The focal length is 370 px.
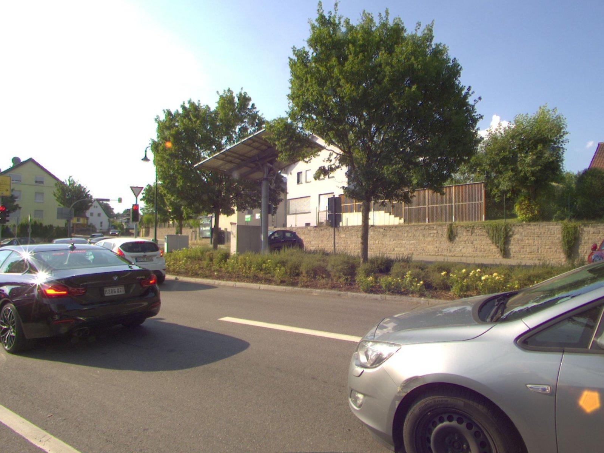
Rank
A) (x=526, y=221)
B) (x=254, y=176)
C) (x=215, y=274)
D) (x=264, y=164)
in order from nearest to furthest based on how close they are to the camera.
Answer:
(x=215, y=274)
(x=264, y=164)
(x=254, y=176)
(x=526, y=221)

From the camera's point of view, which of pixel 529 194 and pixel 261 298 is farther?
pixel 529 194

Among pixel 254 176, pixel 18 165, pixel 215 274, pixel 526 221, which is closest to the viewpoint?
pixel 215 274

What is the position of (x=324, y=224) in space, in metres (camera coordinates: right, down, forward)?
(2.06, -0.13, 33.64)

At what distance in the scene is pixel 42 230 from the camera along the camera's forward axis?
50429 mm

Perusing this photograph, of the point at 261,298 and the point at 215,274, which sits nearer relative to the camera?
the point at 261,298

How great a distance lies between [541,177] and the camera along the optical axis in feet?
65.4

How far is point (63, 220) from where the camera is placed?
63.6m

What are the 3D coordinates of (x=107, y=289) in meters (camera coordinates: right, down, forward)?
(-2.68, 0.83, 5.21)

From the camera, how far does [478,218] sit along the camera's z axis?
23981 millimetres

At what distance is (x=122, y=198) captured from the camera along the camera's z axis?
177 feet

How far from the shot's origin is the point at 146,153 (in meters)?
23.0

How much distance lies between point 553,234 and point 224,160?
55.0ft

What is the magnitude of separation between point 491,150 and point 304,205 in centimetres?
2471

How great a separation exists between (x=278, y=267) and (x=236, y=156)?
5237mm

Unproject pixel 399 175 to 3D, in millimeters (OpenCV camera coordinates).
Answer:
(2679, -1342, 10119)

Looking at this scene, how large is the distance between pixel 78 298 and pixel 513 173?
64.6ft

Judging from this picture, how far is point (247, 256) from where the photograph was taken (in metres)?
13.4

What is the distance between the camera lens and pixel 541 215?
815 inches

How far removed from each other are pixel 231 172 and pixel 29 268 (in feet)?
35.6

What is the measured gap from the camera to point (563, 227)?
1817cm

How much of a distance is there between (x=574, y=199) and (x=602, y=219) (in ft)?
5.17

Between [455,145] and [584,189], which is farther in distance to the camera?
[584,189]
